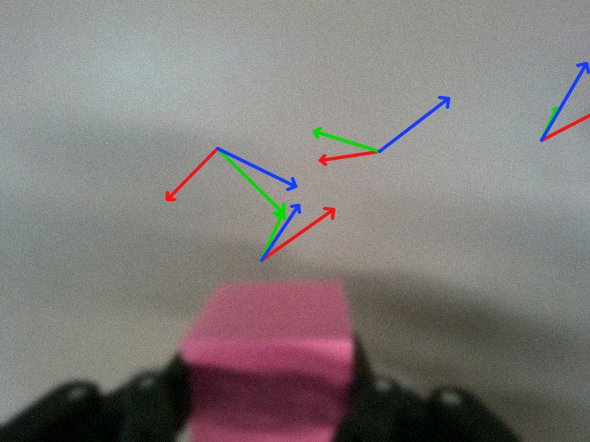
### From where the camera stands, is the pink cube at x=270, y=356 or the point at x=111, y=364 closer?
The pink cube at x=270, y=356

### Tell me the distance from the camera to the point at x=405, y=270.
252 mm

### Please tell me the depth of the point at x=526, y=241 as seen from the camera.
237 mm

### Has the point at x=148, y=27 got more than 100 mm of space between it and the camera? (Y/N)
Y

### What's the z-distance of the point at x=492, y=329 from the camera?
252 mm

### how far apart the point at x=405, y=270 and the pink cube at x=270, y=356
158 mm

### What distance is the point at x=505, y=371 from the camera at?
257 mm

